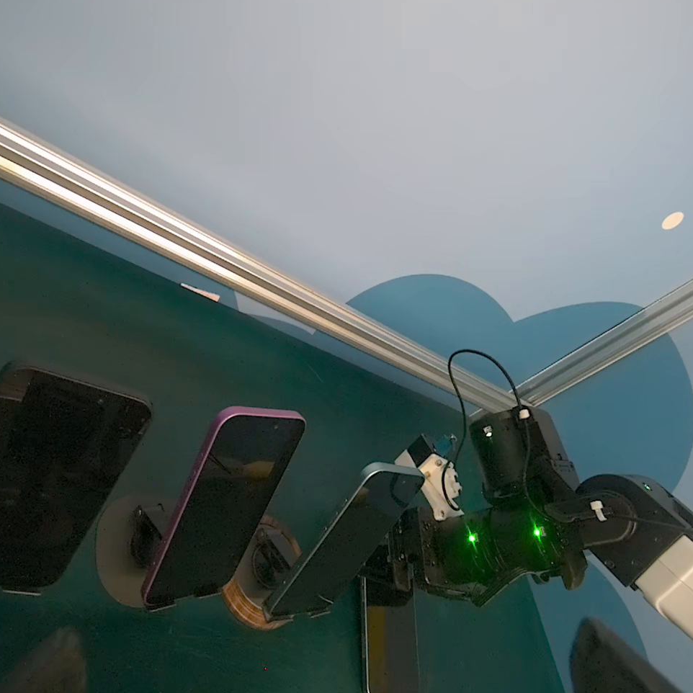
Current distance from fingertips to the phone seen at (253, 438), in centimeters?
20.6 cm
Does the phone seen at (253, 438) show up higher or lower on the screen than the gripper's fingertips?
higher
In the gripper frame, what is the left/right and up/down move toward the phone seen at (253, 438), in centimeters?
left: 4.2 cm, down: 8.2 cm
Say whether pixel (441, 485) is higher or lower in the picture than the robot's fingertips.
higher
